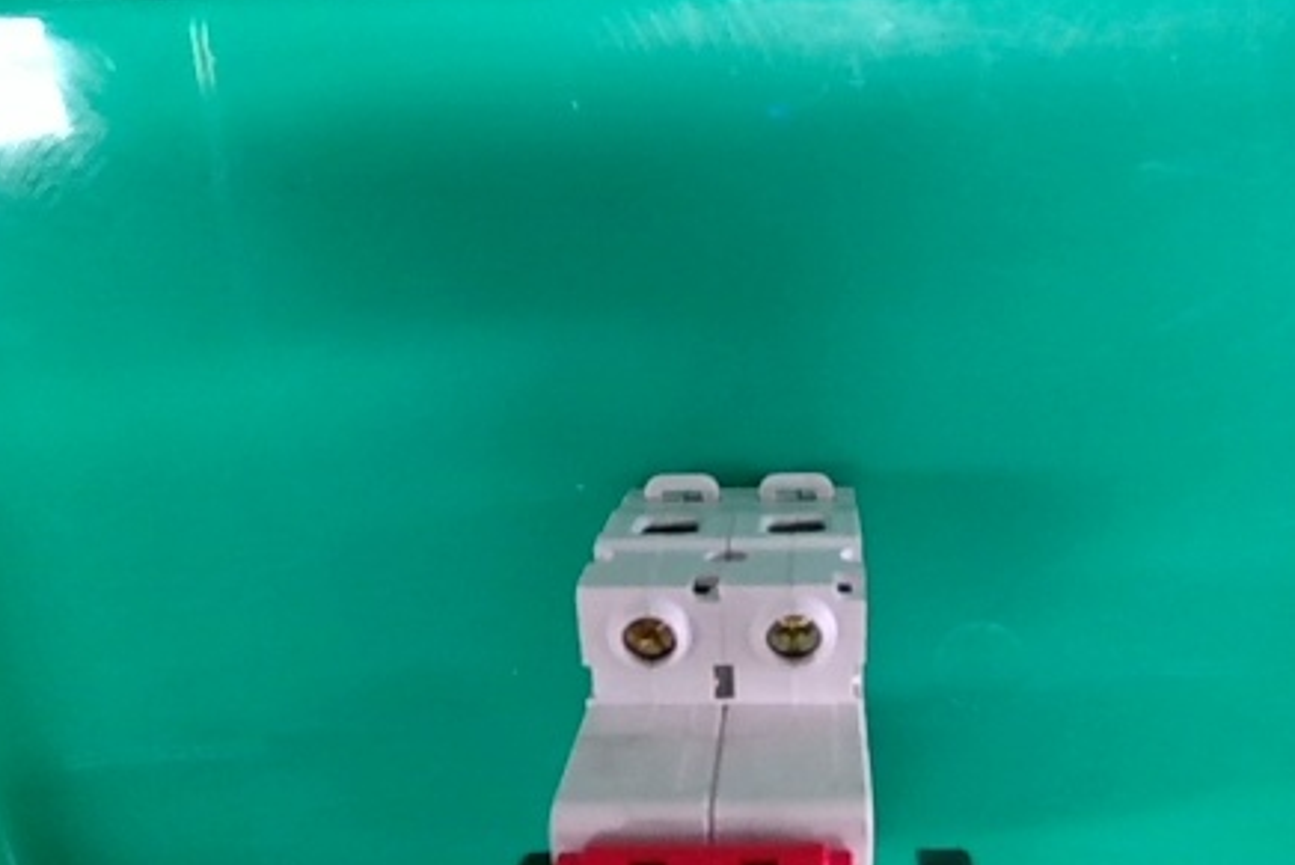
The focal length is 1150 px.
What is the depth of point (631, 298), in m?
0.170
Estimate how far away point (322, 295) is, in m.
0.169
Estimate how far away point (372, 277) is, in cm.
16.8
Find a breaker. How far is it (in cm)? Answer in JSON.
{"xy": [717, 801], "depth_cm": 13.1}
